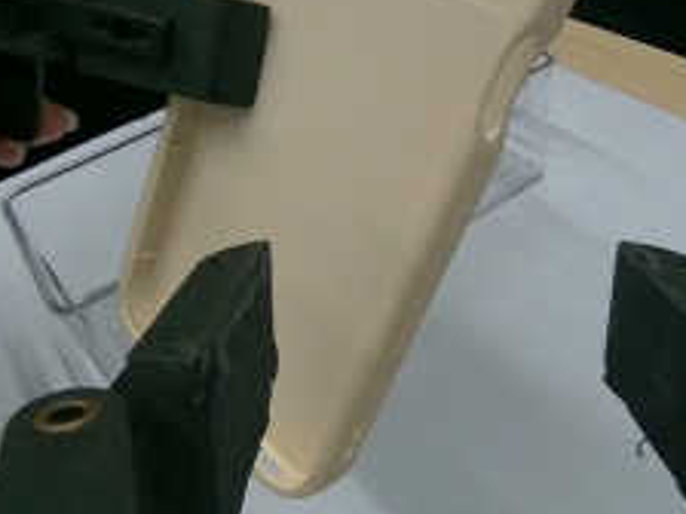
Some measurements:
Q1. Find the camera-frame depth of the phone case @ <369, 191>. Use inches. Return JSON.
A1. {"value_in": 5.2}

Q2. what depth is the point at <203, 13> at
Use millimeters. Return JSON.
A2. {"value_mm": 141}

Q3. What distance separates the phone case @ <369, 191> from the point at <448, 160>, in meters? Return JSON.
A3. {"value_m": 0.021}

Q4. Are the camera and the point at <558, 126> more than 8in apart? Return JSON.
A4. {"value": true}

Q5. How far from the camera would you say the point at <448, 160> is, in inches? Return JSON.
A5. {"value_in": 4.6}

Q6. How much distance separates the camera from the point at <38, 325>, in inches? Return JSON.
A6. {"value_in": 13.7}

